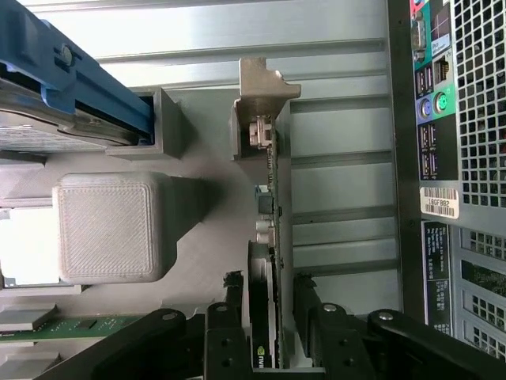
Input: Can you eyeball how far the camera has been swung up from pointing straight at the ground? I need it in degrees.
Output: 2 deg
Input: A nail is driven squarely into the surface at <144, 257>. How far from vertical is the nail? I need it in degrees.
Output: 8 deg
